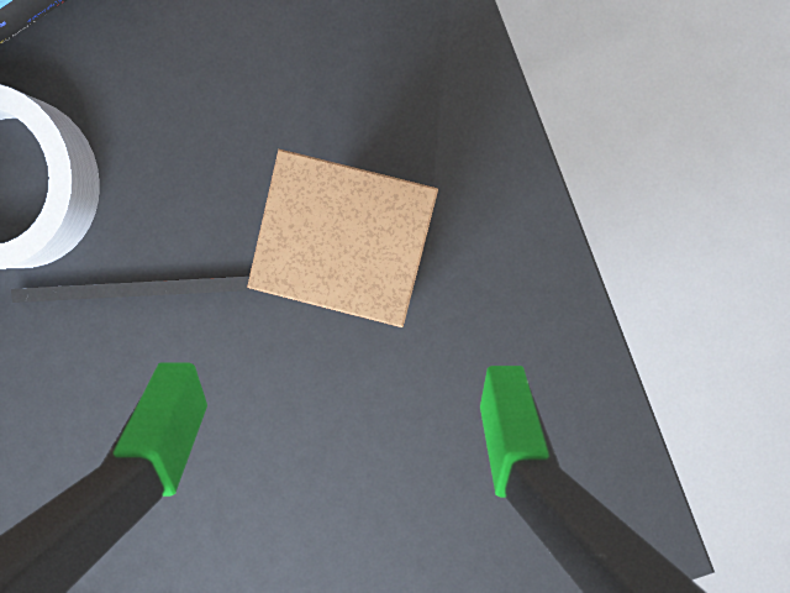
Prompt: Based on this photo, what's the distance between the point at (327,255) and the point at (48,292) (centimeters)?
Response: 21.5 centimetres.

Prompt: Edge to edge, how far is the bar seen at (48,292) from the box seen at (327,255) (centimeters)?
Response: 2.6 centimetres.

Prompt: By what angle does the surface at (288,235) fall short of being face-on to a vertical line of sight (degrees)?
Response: 0 degrees.

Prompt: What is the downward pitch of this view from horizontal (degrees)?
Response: 85 degrees.

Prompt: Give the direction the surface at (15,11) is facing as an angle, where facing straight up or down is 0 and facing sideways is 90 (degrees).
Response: 88 degrees.

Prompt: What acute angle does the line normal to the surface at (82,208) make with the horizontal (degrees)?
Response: 0 degrees.

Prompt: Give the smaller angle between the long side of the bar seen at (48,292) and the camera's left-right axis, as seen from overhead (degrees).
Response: 3 degrees.

